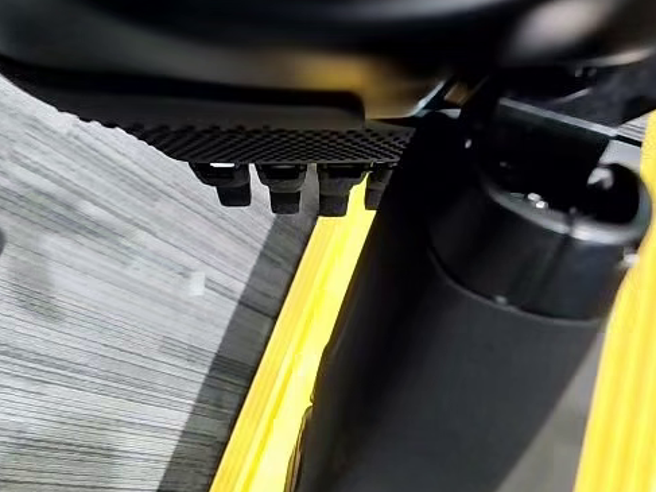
Q1. What distance separates the point at column 330, row 375 from the camera? Round it.
A1. About 0.08 m

Q2. Which of the point at column 350, row 469 or the point at column 167, row 441 is the shorter distance from the camera?
A2. The point at column 350, row 469

Q3. Tell me how far into the scene the point at column 465, row 446 sits, measured from the camera. Round it.
A3. About 0.07 m

Q4. Compute the depth of the point at column 272, row 472 in camera coordinates. Round it.
A4. About 0.55 m

Q5. Work out how far the point at column 152, row 121 is from the camera's viewpoint. Round it.
A5. About 0.07 m

Q6. Say whether the point at column 81, row 175 is located less than 0.3 m from the camera that shot this. Write 1 for yes and 0 for no.
A6. 0

Q7. Report the point-to-point distance between the point at column 81, row 175 and the point at column 350, row 469. Round it.
A7. About 0.60 m

